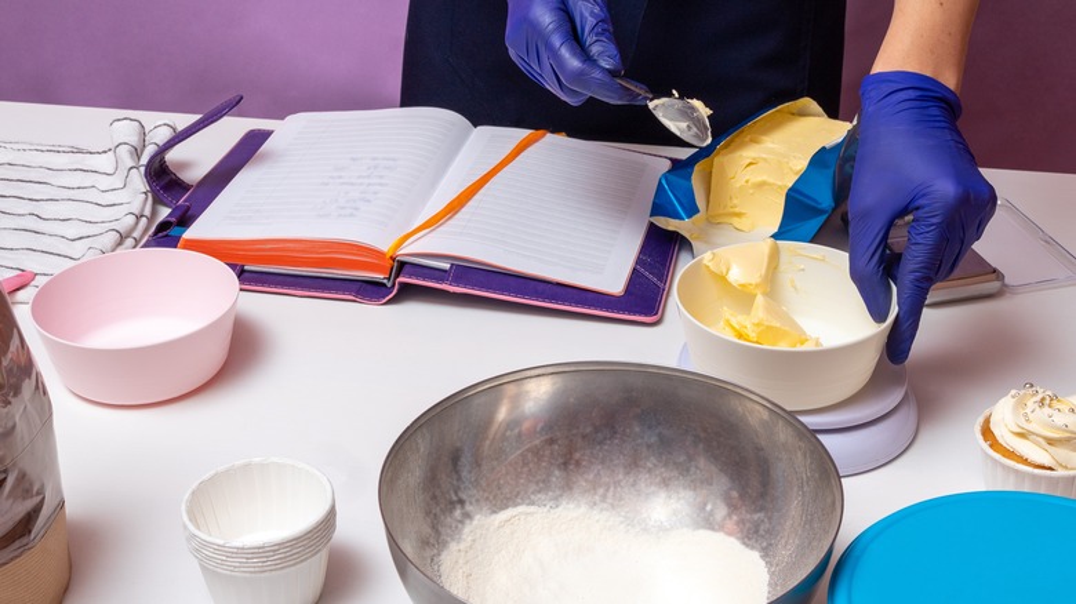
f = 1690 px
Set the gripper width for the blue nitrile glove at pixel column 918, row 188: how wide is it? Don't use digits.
eight centimetres
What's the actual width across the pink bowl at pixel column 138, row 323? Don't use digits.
twelve centimetres
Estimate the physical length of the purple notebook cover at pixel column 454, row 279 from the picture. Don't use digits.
thirty-three centimetres
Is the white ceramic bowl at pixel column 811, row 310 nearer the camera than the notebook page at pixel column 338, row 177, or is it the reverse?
the white ceramic bowl
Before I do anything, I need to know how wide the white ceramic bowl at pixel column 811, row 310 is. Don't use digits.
eleven centimetres
